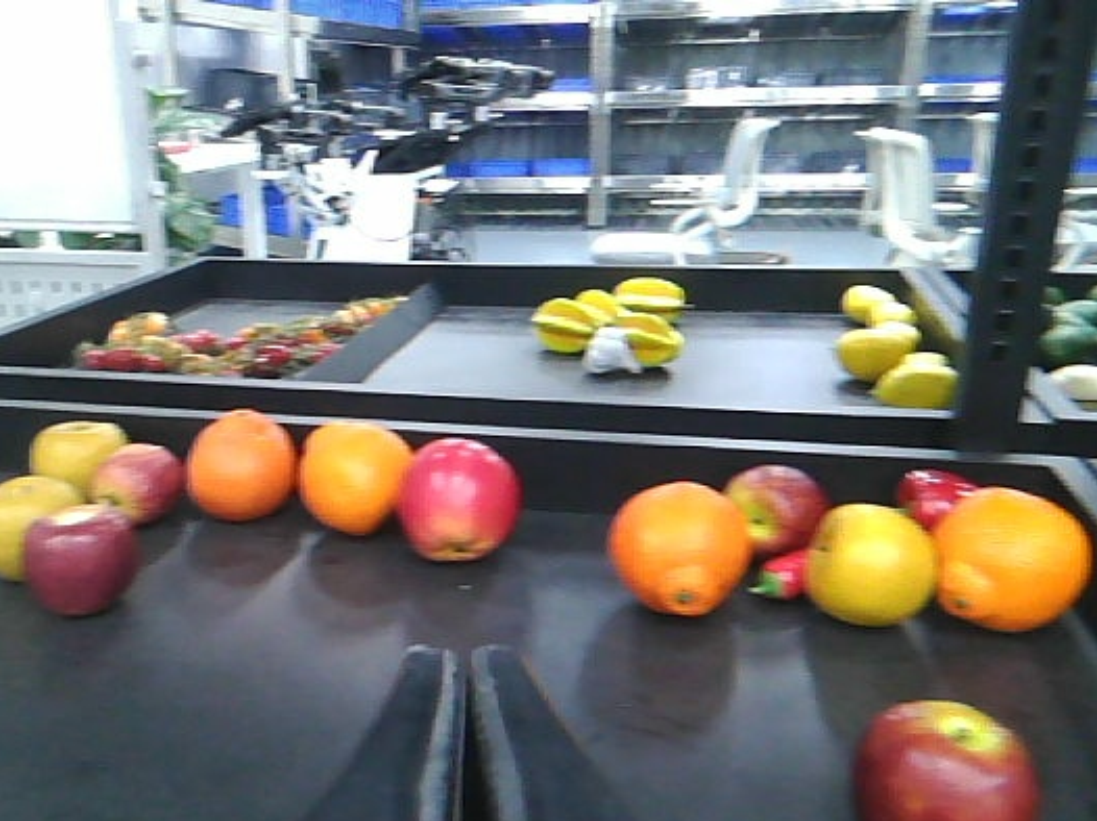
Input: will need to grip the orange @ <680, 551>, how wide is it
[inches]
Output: 3.6 in
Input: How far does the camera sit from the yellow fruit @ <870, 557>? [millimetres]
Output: 671 mm
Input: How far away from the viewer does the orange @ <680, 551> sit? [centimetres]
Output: 69.1 cm
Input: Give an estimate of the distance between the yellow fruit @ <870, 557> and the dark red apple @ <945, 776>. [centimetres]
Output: 24.4 cm
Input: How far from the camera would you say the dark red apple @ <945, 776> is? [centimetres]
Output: 44.6 cm
